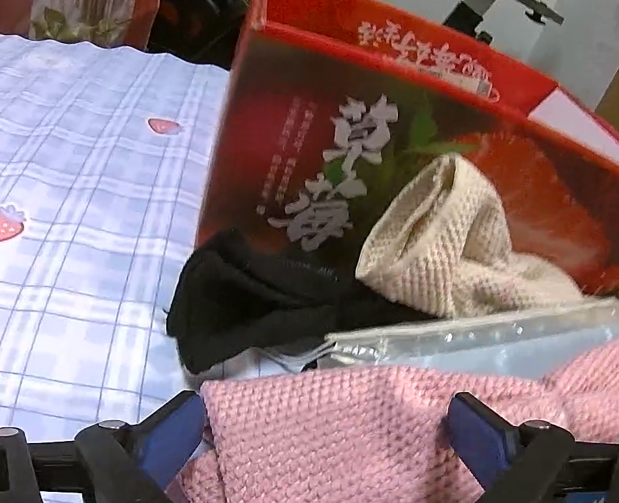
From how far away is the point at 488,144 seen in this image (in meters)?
0.217

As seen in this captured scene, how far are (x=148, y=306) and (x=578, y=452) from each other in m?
0.187

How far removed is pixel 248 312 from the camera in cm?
20.6

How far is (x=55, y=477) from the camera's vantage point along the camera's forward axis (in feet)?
0.273

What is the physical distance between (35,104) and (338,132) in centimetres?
26.0

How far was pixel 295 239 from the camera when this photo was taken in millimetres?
248

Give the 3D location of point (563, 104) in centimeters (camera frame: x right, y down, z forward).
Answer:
(23.8, -14.3, 40.1)

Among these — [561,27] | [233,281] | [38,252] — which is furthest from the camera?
[561,27]

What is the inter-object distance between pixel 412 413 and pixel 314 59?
14.0 cm

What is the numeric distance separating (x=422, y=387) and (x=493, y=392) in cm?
2.7

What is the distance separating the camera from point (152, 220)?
265 mm

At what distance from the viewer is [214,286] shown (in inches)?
7.87

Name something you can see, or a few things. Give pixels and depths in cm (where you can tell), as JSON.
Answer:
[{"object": "pink knitted cloth", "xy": [334, 449], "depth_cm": 13.8}, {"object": "black cloth", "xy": [256, 299], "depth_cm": 20.5}, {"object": "cream knitted cloth", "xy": [439, 247], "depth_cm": 19.8}, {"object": "red strawberry box", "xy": [400, 149], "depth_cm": 21.8}, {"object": "clear plastic packet", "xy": [471, 338]}]

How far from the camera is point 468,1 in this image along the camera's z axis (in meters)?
0.890

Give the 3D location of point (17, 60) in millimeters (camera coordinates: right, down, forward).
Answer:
(-278, -187, 381)

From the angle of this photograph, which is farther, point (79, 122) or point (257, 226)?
point (79, 122)

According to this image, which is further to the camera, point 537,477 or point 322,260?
point 322,260

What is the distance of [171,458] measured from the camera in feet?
0.355
